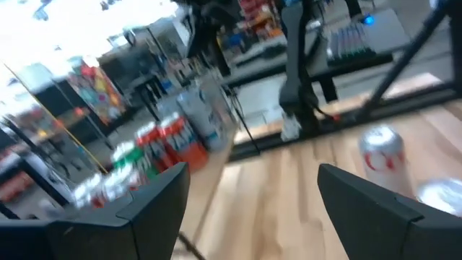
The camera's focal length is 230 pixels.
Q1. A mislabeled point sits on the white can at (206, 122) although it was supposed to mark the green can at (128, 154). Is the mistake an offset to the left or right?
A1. right

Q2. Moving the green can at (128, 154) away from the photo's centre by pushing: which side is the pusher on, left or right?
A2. right

